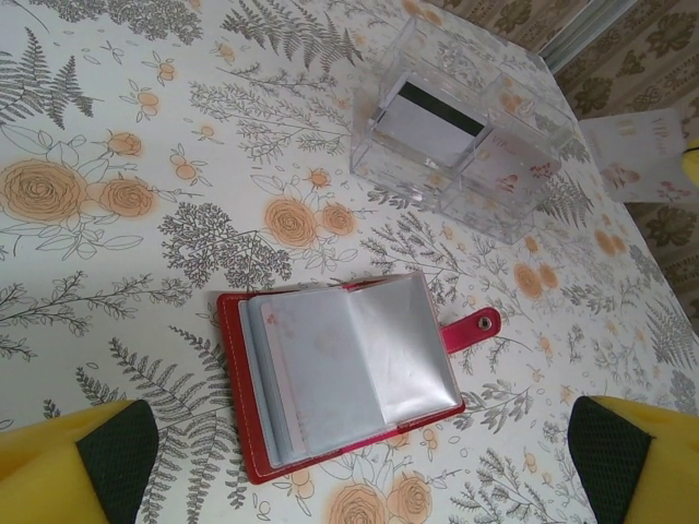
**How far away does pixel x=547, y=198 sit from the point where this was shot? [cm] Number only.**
54.0

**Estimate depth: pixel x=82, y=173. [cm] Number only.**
24.4

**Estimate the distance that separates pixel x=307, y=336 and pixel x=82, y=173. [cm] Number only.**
16.2

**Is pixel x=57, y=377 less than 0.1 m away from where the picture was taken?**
no

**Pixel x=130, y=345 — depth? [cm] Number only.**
21.8

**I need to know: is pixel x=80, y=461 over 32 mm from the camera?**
yes

